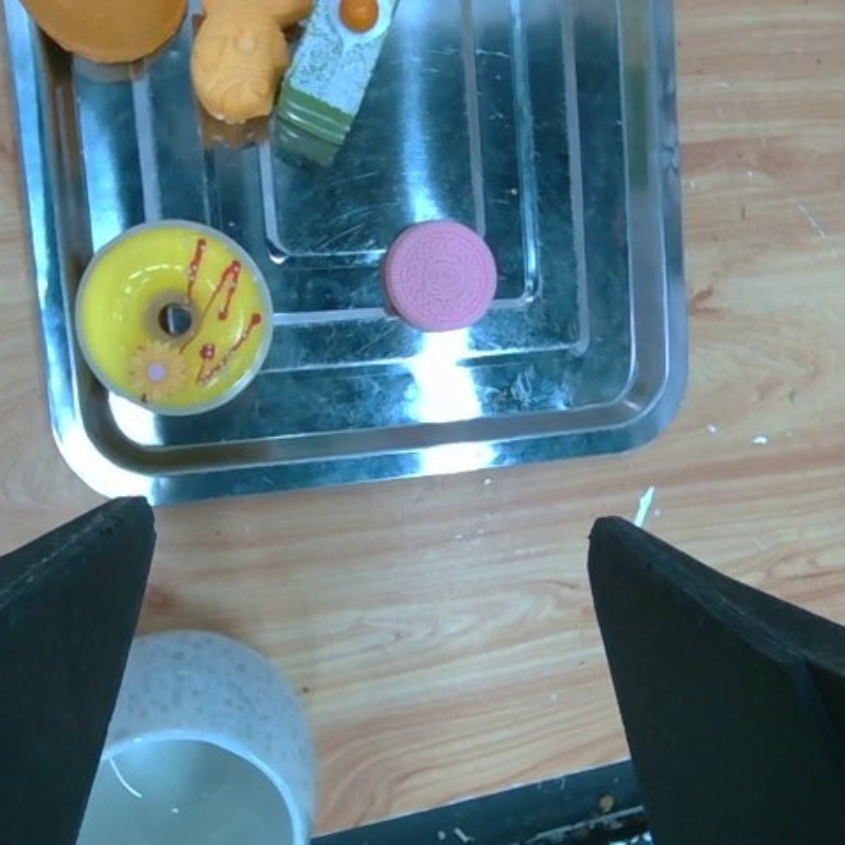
### Would turning the camera left swing it away from or toward the off-white mug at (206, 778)?
Toward

### If the robot grabbed at the view's centre and missed the off-white mug, on which side of the off-white mug did that attempt land, left or right?
Right

### With y growing downward, would a filter keeping objects whose y is smaller than the y of the off-white mug keep the yellow doughnut?
Yes

